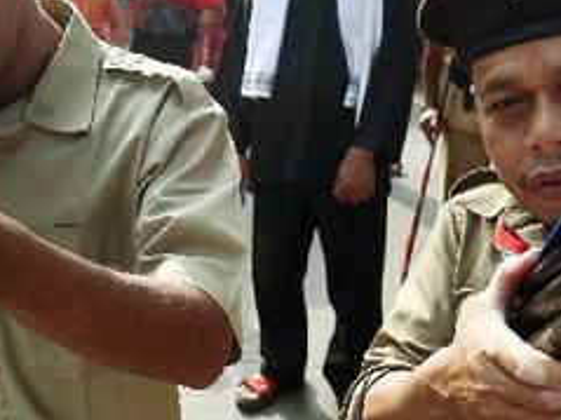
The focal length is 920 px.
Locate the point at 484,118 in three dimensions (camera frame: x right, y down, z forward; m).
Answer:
(0.32, -0.14, 1.46)

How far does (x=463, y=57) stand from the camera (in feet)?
4.95

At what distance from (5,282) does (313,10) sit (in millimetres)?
2869

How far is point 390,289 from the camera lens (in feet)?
16.1

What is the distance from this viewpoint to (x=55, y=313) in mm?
1097

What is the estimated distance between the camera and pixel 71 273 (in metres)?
1.09

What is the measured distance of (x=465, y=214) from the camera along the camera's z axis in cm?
157

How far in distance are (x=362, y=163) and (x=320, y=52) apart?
0.49m

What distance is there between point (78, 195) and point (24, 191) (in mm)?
94

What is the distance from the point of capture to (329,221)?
3817mm

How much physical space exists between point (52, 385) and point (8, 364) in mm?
83

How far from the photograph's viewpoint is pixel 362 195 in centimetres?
364

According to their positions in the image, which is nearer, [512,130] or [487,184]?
[512,130]

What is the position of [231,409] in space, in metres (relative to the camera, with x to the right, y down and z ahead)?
(-0.21, 0.85, 3.90)

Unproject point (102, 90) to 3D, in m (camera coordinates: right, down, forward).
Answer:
(-0.30, -0.20, 1.54)

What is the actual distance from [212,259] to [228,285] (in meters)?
0.04

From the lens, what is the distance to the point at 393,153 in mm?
3613

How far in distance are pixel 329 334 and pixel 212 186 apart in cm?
316

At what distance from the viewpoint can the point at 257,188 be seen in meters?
3.87
